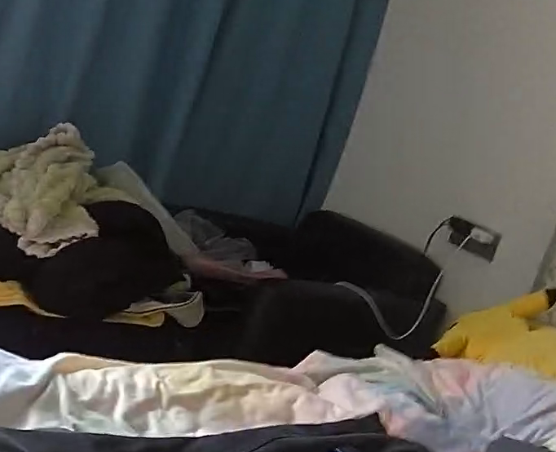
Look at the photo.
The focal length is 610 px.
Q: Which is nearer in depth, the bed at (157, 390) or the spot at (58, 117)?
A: the bed at (157, 390)
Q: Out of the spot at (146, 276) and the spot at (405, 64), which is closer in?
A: the spot at (146, 276)
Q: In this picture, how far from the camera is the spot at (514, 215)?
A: 1.67 meters
